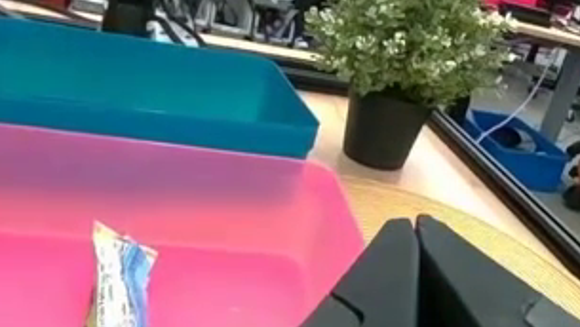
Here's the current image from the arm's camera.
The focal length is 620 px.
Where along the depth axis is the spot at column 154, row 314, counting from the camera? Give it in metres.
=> About 0.343 m
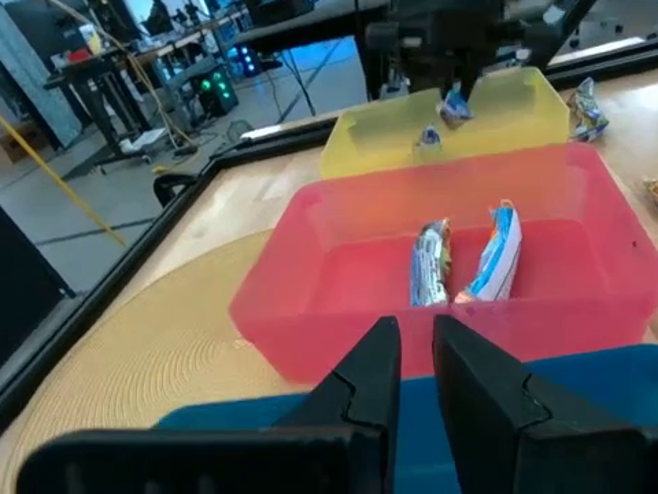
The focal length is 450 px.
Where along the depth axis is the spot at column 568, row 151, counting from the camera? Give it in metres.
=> About 0.343 m
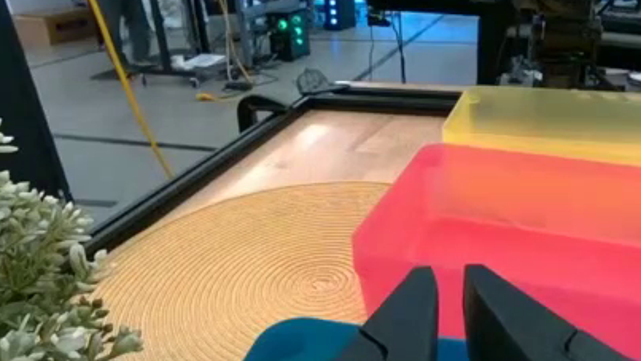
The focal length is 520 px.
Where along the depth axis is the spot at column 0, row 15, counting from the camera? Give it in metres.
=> About 2.482 m
